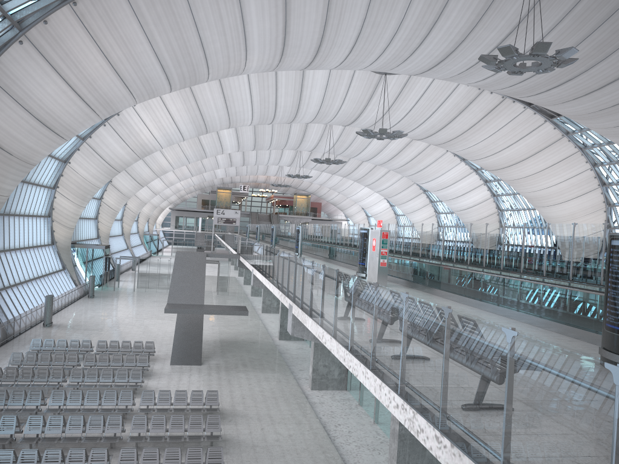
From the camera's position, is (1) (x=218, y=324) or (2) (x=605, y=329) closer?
(2) (x=605, y=329)

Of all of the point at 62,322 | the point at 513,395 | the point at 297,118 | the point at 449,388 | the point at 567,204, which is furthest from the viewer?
the point at 567,204

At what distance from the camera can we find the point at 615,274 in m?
7.31

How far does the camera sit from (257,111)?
4528cm

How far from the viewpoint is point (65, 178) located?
41.6 m

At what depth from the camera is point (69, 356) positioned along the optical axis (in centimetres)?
2231

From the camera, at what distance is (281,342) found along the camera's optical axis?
3169 cm

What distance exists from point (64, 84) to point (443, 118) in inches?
1272

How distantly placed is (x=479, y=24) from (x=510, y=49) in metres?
6.97

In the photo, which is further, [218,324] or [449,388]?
[218,324]

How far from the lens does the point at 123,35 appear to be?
77.6ft

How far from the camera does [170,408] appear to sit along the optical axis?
19099 mm

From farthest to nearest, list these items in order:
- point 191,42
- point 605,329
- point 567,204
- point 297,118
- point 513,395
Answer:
1. point 567,204
2. point 297,118
3. point 191,42
4. point 605,329
5. point 513,395

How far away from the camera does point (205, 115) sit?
144 ft

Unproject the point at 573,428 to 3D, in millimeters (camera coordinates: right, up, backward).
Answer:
(1465, -1086, -2969)

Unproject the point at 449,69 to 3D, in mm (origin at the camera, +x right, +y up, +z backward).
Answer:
(8491, 9849, -32528)

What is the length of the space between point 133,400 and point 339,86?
31.6m

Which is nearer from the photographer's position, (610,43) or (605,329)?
(605,329)

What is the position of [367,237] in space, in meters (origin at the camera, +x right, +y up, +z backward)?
(2.04, -0.20, -18.75)

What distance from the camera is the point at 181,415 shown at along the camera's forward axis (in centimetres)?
1602

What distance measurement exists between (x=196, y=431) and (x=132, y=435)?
217 cm

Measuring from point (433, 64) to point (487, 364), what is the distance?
30.5 m

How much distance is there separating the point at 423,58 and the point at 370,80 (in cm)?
1210
